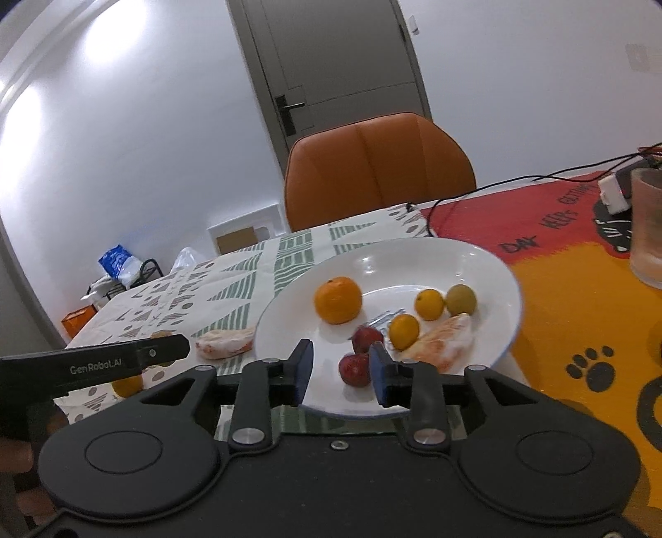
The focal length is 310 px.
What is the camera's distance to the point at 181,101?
1399 millimetres

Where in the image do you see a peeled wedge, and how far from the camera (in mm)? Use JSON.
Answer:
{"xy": [445, 344], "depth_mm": 190}

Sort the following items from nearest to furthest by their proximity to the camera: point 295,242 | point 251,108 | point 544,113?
point 295,242 → point 544,113 → point 251,108

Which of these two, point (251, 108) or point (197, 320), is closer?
point (197, 320)

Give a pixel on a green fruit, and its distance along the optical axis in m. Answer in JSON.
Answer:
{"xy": [460, 299], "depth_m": 0.224}

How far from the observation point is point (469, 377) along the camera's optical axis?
0.082 meters

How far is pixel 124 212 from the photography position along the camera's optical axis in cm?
165.3

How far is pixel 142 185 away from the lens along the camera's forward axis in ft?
5.219

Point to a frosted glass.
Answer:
(648,232)

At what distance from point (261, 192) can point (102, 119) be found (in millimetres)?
1245

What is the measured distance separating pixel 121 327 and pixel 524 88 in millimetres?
1165

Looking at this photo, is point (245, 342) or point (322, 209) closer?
point (245, 342)

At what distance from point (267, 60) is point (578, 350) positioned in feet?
5.847

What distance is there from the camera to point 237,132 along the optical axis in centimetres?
152.4

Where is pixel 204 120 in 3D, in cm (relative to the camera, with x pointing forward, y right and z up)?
(146.9, -77.1, 86.5)

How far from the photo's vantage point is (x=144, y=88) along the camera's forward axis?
51.91 inches

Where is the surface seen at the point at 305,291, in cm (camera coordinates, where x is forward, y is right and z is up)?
(29.5, -3.3, -1.8)

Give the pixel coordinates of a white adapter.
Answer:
[615, 195]

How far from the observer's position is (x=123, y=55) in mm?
1179

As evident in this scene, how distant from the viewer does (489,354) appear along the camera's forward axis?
0.163 m

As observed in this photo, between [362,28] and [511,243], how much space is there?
5.326ft
